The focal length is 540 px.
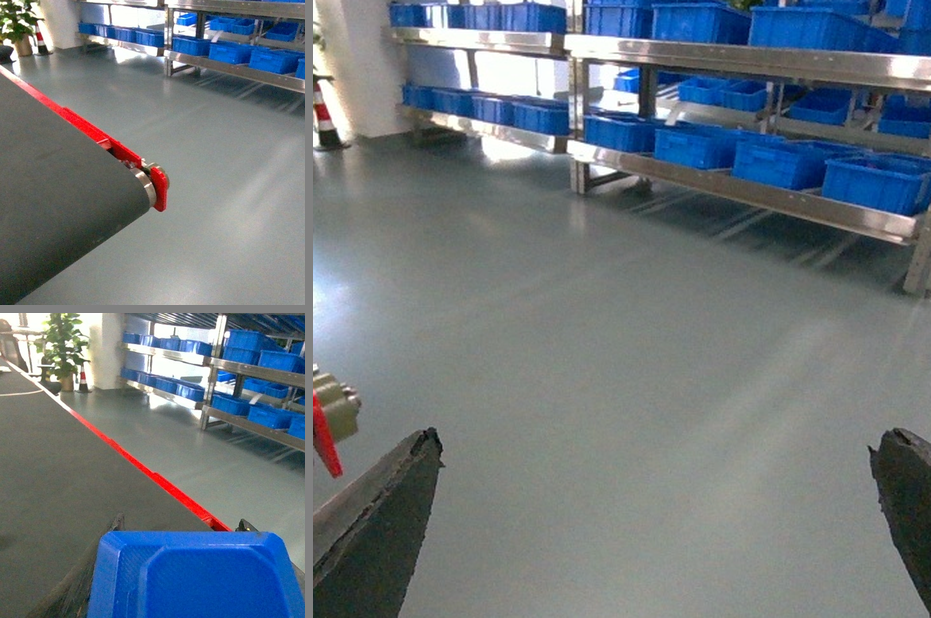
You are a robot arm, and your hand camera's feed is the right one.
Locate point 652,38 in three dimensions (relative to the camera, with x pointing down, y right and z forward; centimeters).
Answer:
(-125.4, 14.0, 253.2)

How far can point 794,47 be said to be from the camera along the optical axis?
2.181 metres

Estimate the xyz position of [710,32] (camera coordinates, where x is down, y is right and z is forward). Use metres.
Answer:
(-1.171, 0.373, 2.326)

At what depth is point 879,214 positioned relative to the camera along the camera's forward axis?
2.149 meters

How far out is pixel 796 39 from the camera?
2.167m

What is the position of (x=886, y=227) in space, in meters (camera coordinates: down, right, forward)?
(-0.320, 1.026, 2.144)

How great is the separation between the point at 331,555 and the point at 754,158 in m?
2.590

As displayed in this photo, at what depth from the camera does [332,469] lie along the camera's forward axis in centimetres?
47.6

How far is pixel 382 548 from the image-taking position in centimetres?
7.6

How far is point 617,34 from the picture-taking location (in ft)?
8.652

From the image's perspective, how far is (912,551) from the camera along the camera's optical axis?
91 millimetres

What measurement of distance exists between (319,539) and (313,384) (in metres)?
0.486

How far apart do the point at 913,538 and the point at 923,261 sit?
8.024 ft

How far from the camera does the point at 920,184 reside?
6.957 ft

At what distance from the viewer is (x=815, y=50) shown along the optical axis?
2079mm
